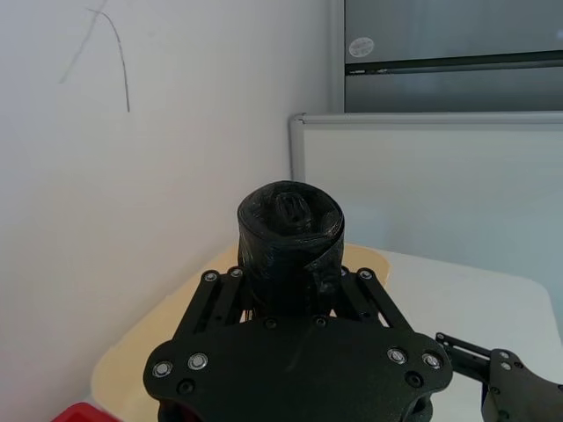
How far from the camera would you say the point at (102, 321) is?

44.0 cm

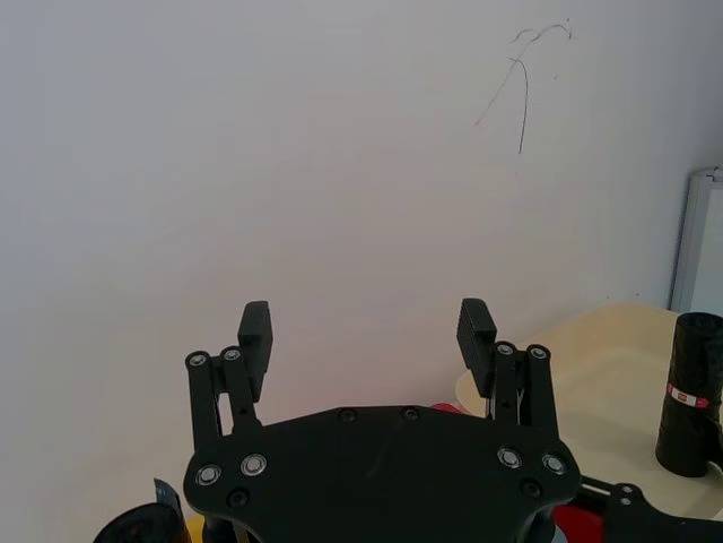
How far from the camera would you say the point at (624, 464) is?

46.4 cm

